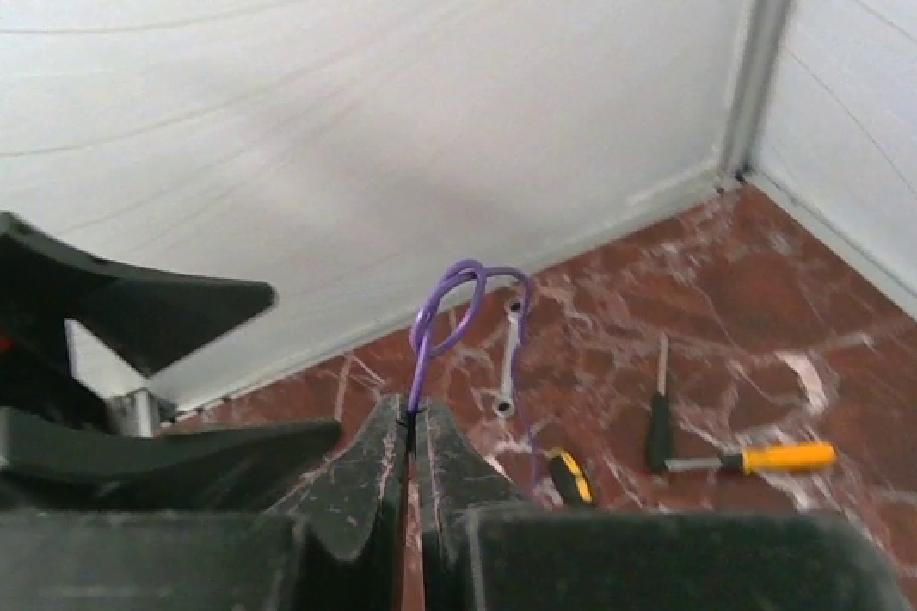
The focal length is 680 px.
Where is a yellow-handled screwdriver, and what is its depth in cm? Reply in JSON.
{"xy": [806, 455], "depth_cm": 53.7}
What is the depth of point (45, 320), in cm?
27.9
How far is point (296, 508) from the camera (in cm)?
8.2
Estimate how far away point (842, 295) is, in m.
0.637
